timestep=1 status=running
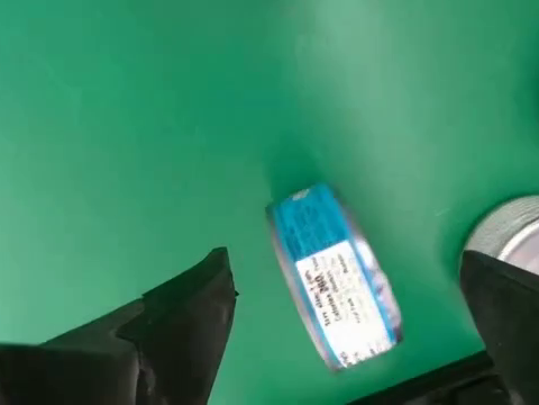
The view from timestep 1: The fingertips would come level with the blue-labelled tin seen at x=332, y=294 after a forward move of 2.3 cm.
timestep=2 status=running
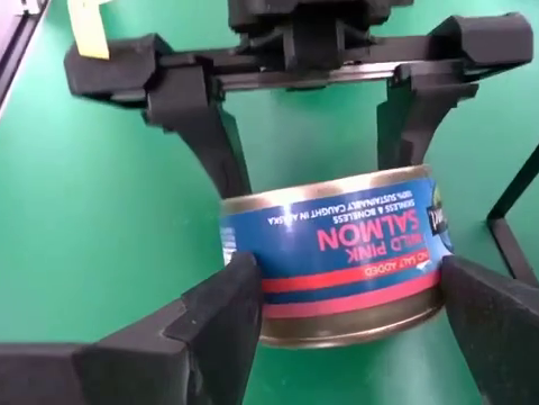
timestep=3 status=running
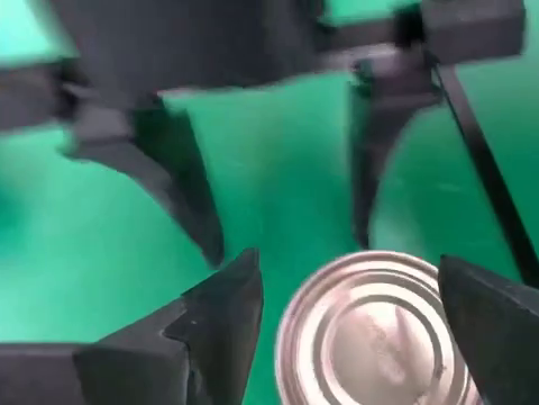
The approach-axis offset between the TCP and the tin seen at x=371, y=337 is 3.5 cm.
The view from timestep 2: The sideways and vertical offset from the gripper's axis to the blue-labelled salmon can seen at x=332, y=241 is 0.7 cm left and 1.4 cm up.
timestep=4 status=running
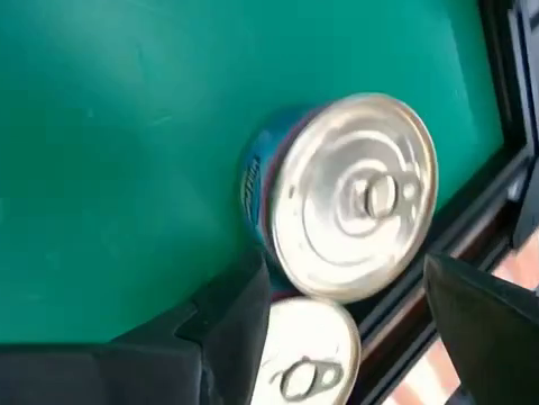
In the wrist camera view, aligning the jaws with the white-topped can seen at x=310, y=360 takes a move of 1.4 cm left and 6.4 cm down.
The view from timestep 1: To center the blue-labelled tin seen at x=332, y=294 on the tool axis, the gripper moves 0.6 cm left and 2.6 cm down.
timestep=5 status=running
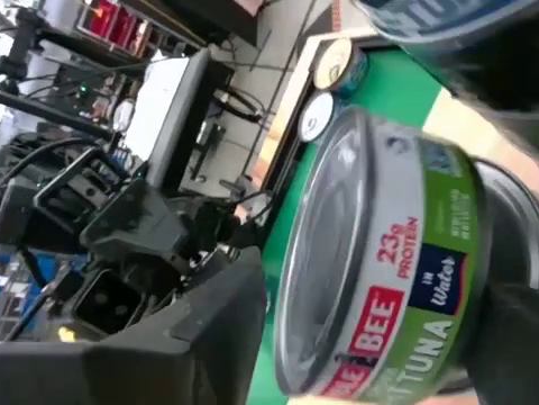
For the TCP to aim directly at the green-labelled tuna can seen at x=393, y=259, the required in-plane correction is 0.5 cm right and 1.7 cm up.
